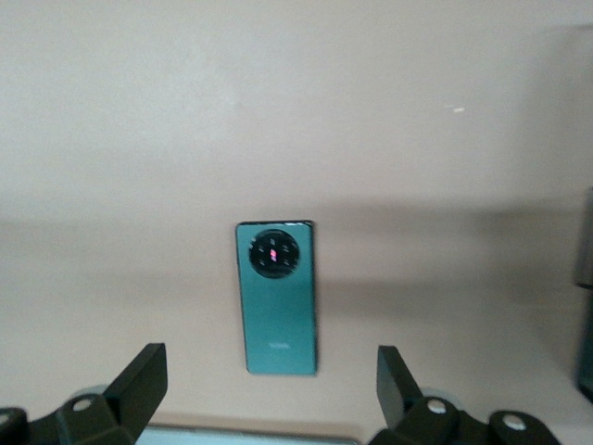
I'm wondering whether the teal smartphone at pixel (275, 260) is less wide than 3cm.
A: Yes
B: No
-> B: No
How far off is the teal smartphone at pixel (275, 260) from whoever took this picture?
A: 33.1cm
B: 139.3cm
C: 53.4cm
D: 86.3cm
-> A: 33.1cm
